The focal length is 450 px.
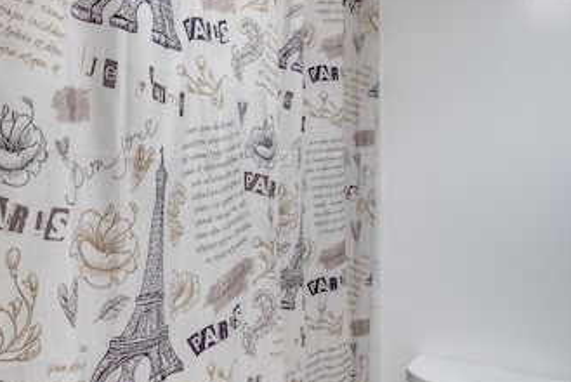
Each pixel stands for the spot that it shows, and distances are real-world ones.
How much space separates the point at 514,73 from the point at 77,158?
4.52ft

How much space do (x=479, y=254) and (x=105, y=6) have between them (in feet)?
4.48

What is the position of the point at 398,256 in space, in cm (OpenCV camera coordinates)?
(42, 24, 172)

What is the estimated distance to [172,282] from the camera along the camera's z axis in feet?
3.32

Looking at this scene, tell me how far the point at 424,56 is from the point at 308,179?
2.10 ft

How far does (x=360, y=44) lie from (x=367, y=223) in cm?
68

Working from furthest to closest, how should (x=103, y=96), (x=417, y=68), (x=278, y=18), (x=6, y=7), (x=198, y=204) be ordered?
(x=417, y=68) > (x=278, y=18) > (x=198, y=204) > (x=103, y=96) > (x=6, y=7)

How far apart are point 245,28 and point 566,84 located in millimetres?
1031

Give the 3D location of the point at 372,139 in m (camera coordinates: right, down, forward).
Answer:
(0.32, -0.20, 1.71)

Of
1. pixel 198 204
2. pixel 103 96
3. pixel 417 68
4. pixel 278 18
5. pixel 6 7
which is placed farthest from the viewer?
pixel 417 68

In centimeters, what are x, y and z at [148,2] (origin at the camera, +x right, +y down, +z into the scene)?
(-29, -39, 90)

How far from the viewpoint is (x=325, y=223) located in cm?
158

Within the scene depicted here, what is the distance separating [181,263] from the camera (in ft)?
3.37

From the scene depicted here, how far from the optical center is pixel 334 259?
1597 millimetres

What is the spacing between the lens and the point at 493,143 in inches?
60.8

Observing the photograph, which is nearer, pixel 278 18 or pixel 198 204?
pixel 198 204

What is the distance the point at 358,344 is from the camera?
68.0 inches

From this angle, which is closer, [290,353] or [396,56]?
[290,353]

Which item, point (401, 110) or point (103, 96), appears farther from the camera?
point (401, 110)

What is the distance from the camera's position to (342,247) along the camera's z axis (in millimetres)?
1618

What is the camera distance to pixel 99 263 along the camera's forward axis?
2.78 feet

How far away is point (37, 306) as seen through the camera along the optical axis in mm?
734

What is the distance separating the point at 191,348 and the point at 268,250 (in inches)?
12.7
